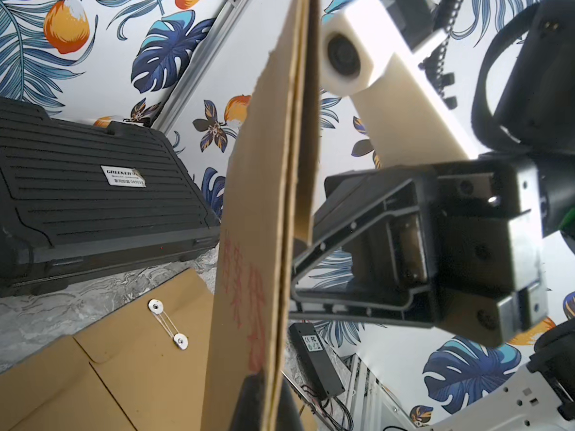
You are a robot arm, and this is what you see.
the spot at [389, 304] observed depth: 5.9 inches
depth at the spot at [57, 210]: 15.4 inches
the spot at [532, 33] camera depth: 6.2 inches
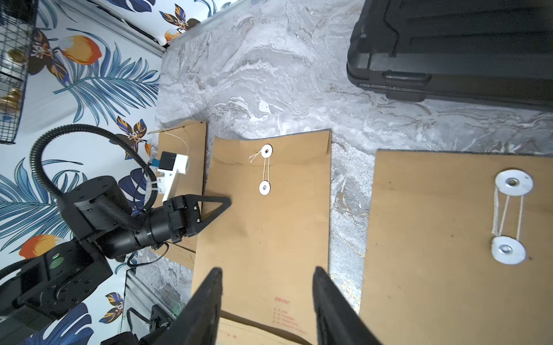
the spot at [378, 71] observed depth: 8.4 inches
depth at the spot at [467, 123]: 8.6 inches
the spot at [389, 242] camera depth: 9.7 inches
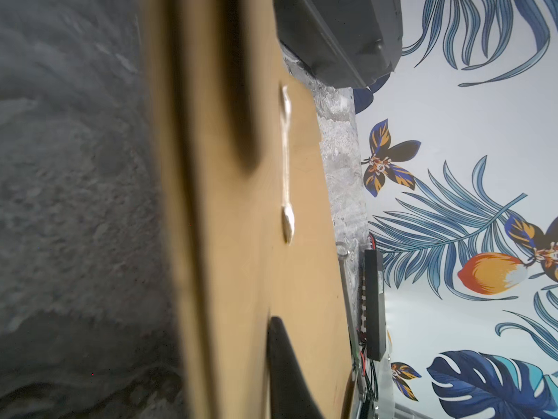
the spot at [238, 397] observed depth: 2.6 inches
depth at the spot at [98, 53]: 2.9 inches
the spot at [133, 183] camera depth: 3.3 inches
